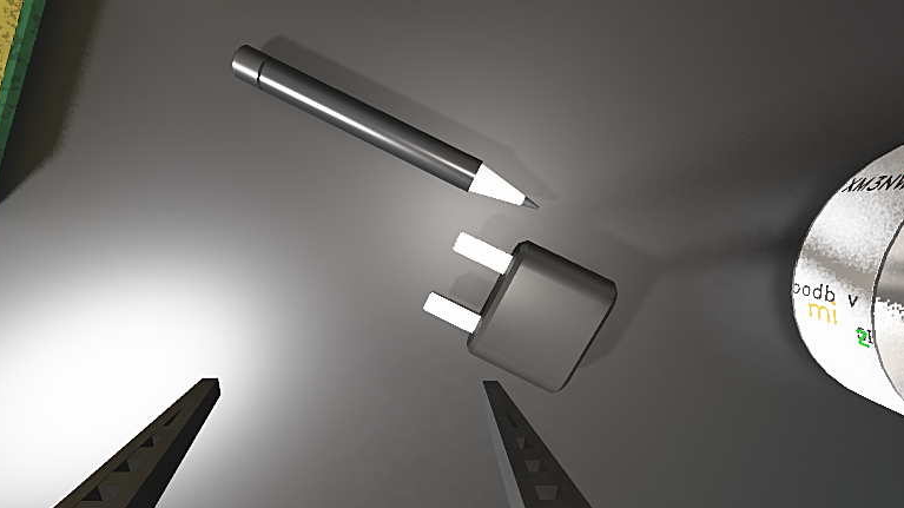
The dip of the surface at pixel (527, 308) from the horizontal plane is 0 degrees.
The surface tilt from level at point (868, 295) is 89 degrees.
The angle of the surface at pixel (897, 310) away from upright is 45 degrees.
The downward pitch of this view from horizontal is 84 degrees.
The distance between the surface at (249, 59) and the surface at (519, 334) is 5 in.
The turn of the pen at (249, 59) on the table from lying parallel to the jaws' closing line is 25 degrees.
